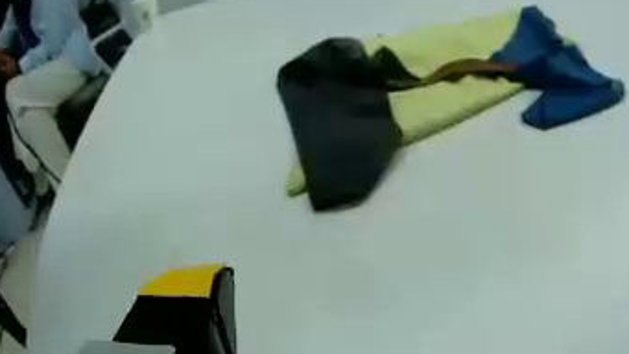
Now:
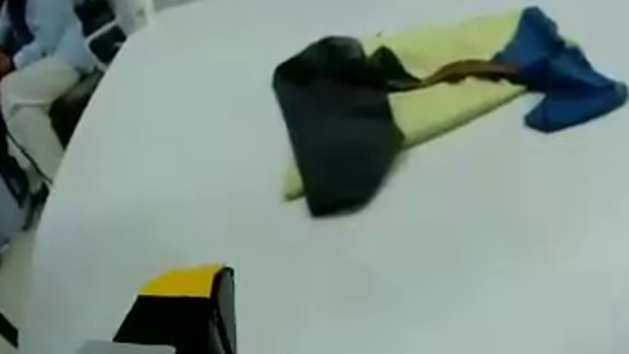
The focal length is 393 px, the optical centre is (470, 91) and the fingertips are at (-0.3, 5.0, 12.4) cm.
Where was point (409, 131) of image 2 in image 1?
[408, 128]
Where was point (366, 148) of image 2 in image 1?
[367, 145]
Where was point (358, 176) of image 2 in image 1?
[359, 172]
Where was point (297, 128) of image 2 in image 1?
[301, 126]
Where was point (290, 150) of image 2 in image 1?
[293, 148]
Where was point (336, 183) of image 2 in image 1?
[338, 179]
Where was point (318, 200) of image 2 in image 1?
[319, 195]
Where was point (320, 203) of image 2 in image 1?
[321, 198]
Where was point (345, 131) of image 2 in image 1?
[347, 130]
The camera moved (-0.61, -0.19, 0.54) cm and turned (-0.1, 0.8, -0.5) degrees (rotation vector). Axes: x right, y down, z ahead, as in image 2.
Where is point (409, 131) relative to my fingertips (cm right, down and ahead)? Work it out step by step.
Same point in image 1: (408, 128)
Lens distortion: small
Corrected for the turn = (408, 128) rotated by (0.1, -0.8, 0.5) degrees = (402, 127)
Shift in x = 402 - 409 = -7 px, too small to triangulate
Estimated depth ≈ 33.8 cm
Right of the camera ≈ -5.4 cm
Down from the camera ≈ 3.5 cm
Offset = (right, down, depth) - fingertips = (-5.4, 3.5, 33.8) - (-0.3, 5.0, 12.4) = (-5.1, -1.5, 21.4) cm
If I closed now, would that point be between the fingertips? no
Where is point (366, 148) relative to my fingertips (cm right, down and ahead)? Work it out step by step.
Same point in image 1: (367, 145)
Lens distortion: small
Corrected for the turn = (367, 145) rotated by (0.1, -0.8, 0.5) degrees = (361, 144)
Shift in x = 361 - 366 = -5 px, too small to triangulate
Estimated depth ≈ 30.6 cm
Right of the camera ≈ -8.4 cm
Down from the camera ≈ 4.6 cm
Offset = (right, down, depth) - fingertips = (-8.4, 4.6, 30.6) - (-0.3, 5.0, 12.4) = (-8.1, -0.4, 18.2) cm
If I closed now, would that point be between the fingertips? no
